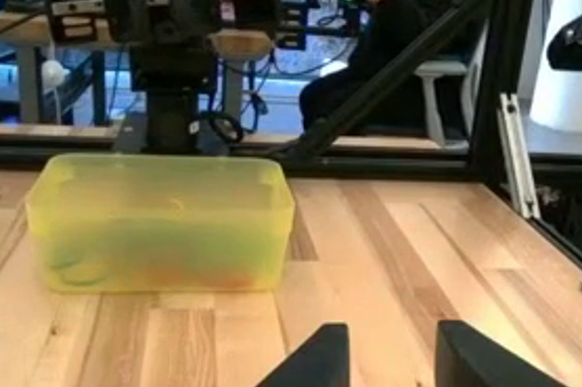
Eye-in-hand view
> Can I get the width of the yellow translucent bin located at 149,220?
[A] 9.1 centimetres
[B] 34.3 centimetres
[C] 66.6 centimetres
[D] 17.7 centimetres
[D]
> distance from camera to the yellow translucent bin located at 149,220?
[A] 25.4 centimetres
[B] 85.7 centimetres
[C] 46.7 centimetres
[C]
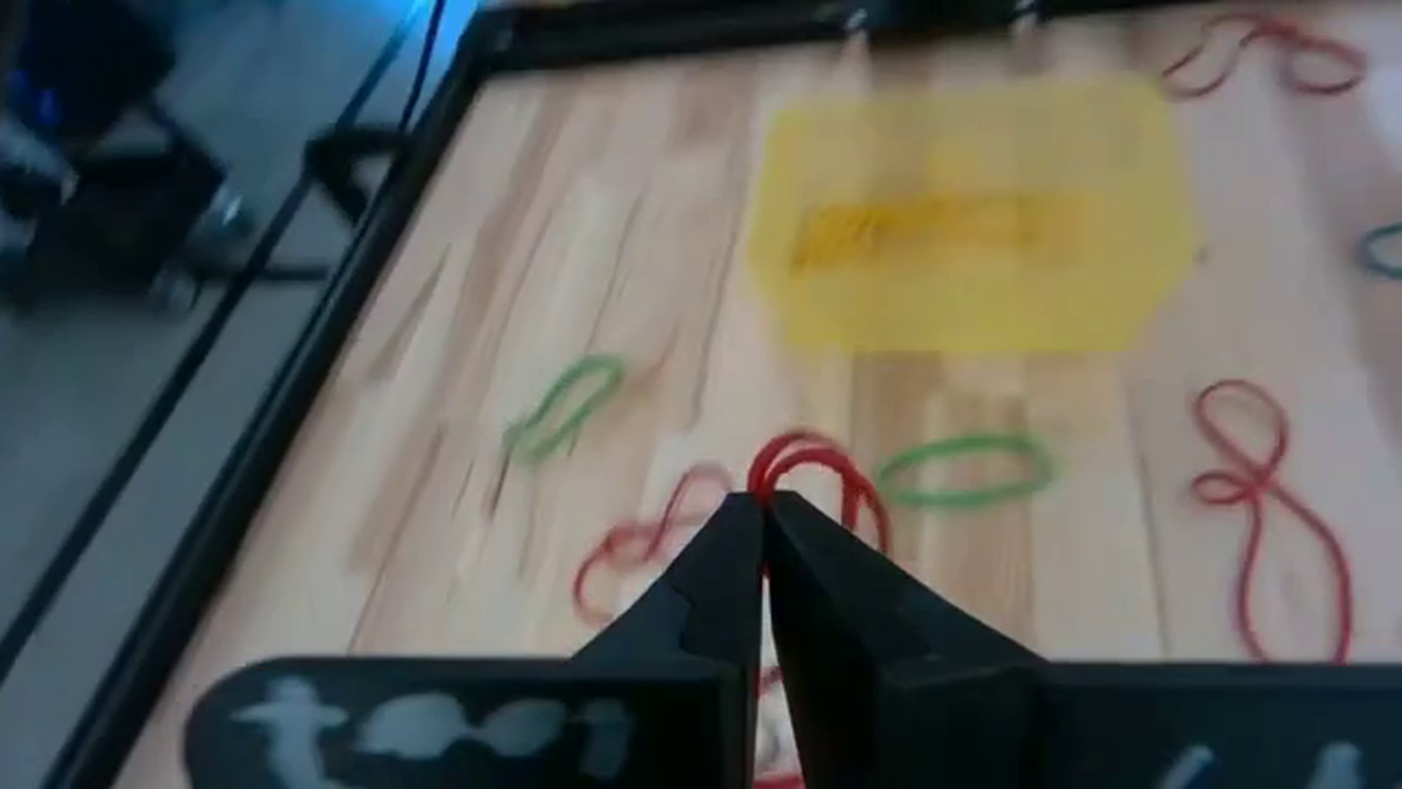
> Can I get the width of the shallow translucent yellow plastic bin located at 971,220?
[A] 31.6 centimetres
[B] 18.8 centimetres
[B]
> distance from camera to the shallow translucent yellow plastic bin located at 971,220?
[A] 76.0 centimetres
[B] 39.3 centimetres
[B]
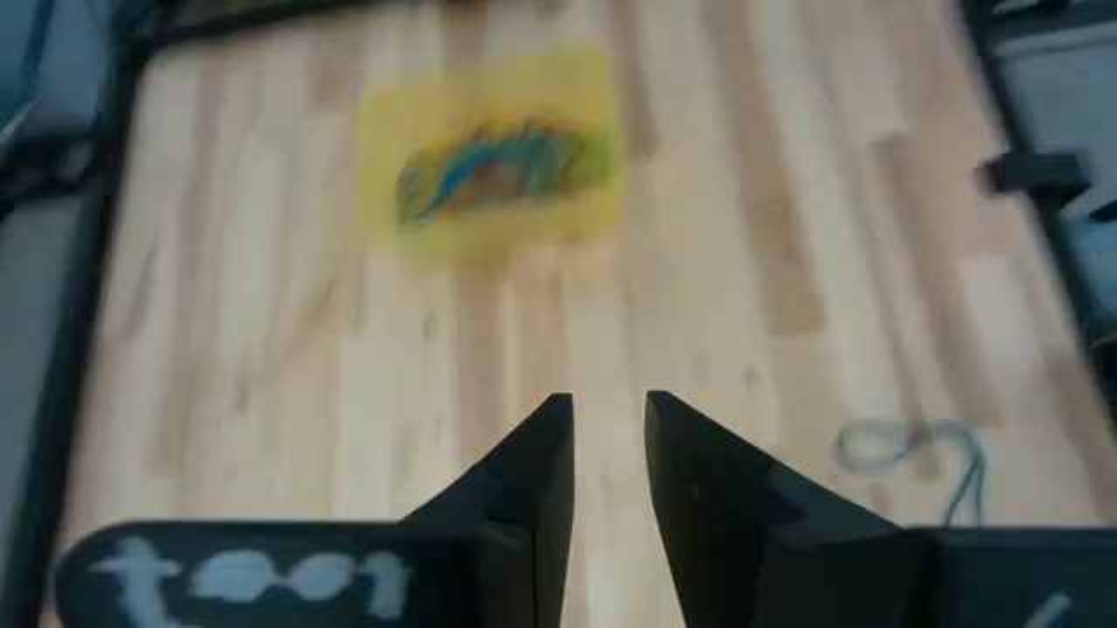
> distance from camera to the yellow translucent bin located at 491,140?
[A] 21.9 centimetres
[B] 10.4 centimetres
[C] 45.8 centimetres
[C]
